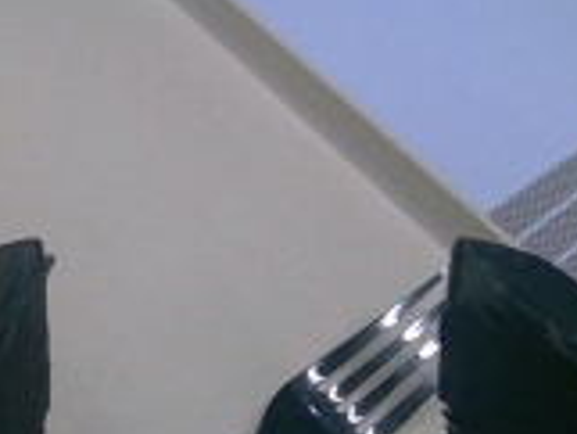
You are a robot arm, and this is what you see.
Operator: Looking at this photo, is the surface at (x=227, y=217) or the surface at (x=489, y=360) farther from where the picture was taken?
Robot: The surface at (x=227, y=217)
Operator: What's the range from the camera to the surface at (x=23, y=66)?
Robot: 228 millimetres
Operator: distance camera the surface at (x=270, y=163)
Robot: 234 millimetres
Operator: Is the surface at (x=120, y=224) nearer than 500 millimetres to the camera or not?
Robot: Yes
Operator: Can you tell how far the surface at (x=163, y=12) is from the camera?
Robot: 266 millimetres
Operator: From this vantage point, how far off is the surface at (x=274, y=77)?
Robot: 255 millimetres
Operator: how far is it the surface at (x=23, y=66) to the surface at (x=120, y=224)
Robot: 65 millimetres
